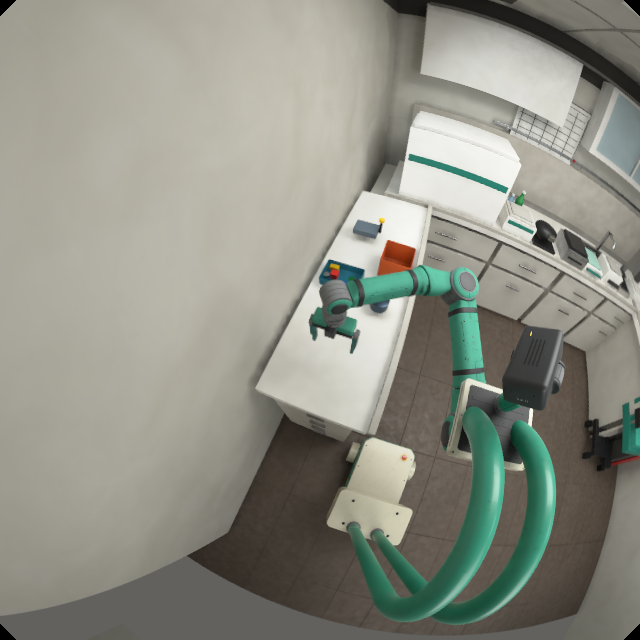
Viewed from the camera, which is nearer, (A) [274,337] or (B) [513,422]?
(B) [513,422]

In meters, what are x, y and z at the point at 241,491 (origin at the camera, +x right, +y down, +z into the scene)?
(-0.513, 1.121, 1.436)

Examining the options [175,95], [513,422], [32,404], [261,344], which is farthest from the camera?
[261,344]

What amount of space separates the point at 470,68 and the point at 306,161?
180.1cm

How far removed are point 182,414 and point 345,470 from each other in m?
1.378

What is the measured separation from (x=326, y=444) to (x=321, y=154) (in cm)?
177.2

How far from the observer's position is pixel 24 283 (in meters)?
0.196

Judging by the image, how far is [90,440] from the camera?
0.356 metres

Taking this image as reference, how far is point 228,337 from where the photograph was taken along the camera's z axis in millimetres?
819

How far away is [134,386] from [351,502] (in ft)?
4.128

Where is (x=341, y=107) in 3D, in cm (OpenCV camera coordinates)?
(10.1, -100.2, 97.2)

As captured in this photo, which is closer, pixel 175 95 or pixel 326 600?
pixel 175 95

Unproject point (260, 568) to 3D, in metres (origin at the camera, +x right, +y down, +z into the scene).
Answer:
(-0.418, 1.748, 1.255)

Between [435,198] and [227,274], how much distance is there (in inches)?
62.29

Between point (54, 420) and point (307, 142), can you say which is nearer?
point (54, 420)

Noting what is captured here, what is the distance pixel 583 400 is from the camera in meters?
1.704

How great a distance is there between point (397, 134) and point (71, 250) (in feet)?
9.183

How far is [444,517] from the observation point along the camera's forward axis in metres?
1.405

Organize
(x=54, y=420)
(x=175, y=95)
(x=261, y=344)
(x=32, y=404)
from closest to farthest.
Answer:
(x=32, y=404) < (x=54, y=420) < (x=175, y=95) < (x=261, y=344)

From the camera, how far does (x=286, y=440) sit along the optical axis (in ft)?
5.821

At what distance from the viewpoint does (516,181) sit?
1876mm

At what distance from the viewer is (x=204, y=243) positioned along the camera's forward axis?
568mm

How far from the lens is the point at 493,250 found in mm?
1720
